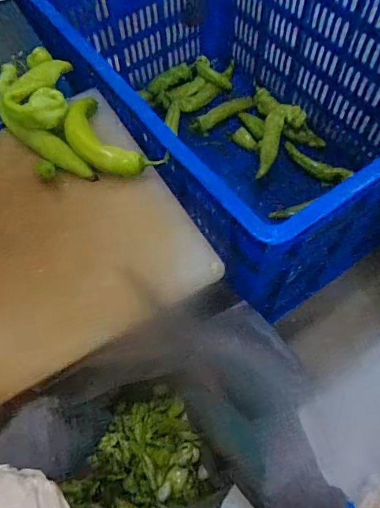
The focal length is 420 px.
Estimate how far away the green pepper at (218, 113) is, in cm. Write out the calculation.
Endpoints: (193, 131), (251, 97)
Physical size ≈ 15.2 cm
Size in pixels = √((251 - 193)² + (131 - 97)²) = 67 px
Depth = focal length · physical size / size in pixels = 420 · 15.2 / 67 = 95.3 cm
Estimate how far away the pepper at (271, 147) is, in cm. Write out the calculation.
Endpoints: (277, 107), (262, 178)
Physical size ≈ 15.0 cm
Size in pixels = √((277 - 262)² + (178 - 107)²) = 73 px
Depth = focal length · physical size / size in pixels = 420 · 15.0 / 73 = 86.3 cm
